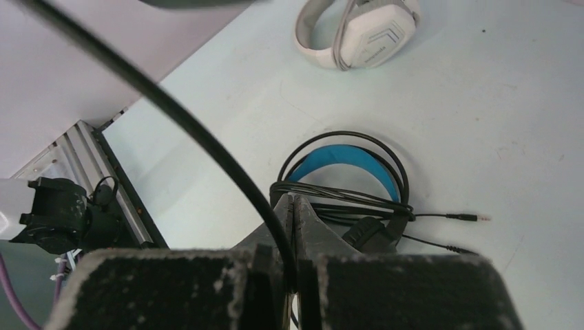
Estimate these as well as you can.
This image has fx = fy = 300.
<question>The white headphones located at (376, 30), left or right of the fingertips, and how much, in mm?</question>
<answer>Approximately 118 mm to the right.</answer>
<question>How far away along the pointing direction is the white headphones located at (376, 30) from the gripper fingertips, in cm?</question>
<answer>Around 33.4 cm to go.</answer>
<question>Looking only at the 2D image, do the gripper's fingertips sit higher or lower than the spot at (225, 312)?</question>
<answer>In the 2D image, the gripper's fingertips appear higher than the spot at (225, 312).</answer>
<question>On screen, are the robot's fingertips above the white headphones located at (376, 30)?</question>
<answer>No.</answer>
